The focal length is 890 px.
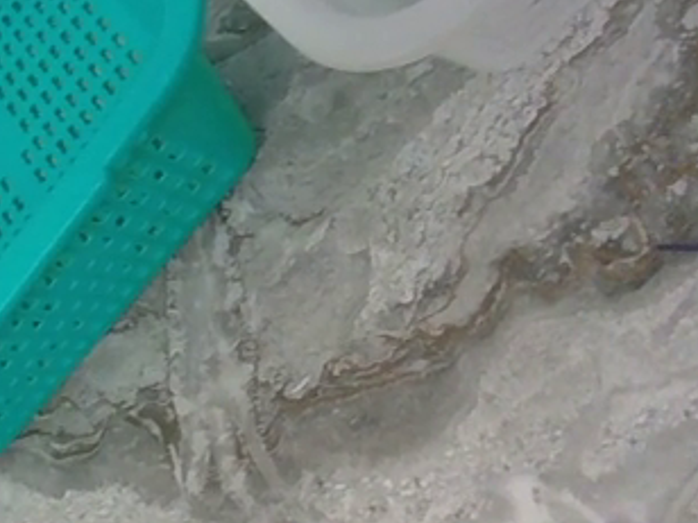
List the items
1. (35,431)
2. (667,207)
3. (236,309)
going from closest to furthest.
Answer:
(667,207) < (236,309) < (35,431)

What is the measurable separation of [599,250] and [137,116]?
0.152 metres

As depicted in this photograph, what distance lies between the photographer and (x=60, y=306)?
0.321m

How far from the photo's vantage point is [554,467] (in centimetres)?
28.6

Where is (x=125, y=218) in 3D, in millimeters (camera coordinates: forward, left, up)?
(309, 79, 15)

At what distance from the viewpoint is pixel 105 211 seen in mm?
293

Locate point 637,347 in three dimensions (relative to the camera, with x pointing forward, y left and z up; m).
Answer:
(0.286, -0.088, -0.027)

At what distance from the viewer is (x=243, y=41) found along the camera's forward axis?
0.386 m

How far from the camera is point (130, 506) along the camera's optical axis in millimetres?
351

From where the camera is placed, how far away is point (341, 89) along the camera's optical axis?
0.358 metres

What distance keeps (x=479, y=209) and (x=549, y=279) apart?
0.118ft

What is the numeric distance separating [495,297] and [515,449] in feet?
0.169

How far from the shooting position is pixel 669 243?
290 mm

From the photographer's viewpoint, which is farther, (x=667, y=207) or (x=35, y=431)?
(x=35, y=431)

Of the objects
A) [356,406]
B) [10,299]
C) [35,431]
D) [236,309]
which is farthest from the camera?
[35,431]

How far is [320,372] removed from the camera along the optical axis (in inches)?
12.97

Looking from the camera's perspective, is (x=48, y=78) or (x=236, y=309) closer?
(x=236, y=309)

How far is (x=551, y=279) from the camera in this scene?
30.3 cm

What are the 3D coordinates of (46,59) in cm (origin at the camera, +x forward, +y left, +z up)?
(43.5, 15.0, 10.0)

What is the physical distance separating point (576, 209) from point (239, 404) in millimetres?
141

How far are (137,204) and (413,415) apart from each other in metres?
0.122

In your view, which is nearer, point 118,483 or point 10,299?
point 10,299
